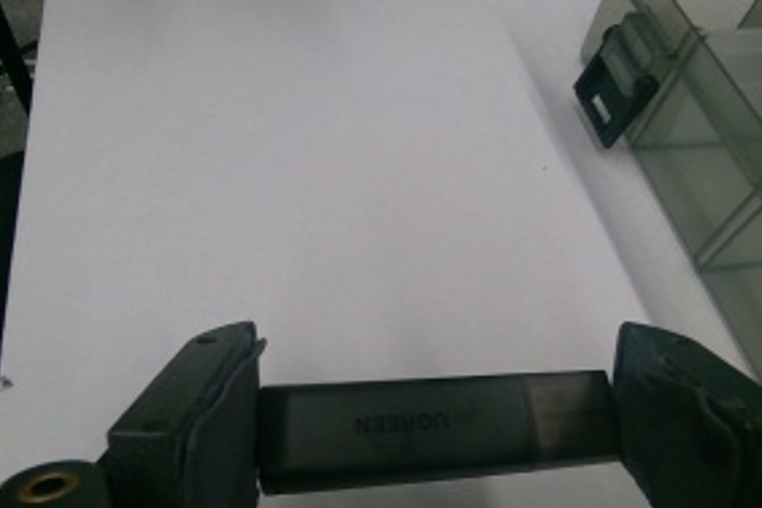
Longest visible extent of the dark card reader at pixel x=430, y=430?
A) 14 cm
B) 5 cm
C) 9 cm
B
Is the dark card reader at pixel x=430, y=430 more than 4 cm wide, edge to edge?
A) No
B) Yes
A
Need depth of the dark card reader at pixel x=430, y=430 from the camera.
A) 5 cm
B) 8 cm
B
